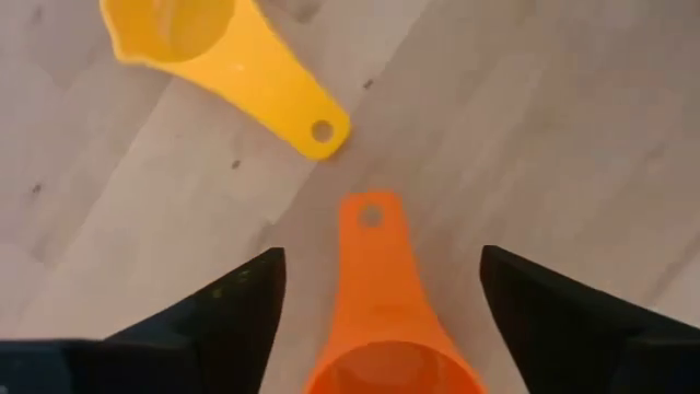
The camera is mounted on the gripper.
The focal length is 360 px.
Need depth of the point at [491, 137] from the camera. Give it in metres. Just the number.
0.185

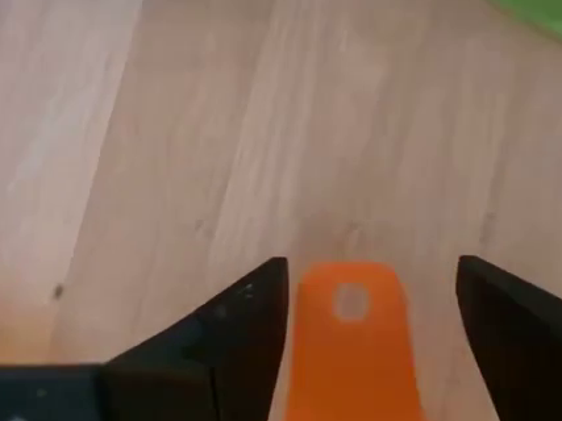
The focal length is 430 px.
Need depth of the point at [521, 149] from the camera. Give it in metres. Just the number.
0.145

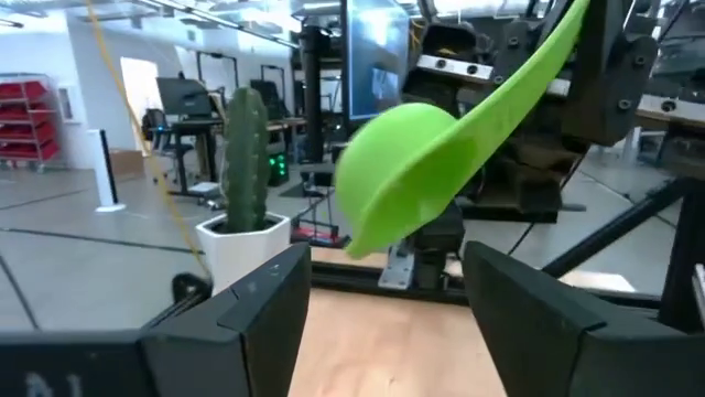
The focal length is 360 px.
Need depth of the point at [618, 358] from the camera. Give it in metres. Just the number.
0.052

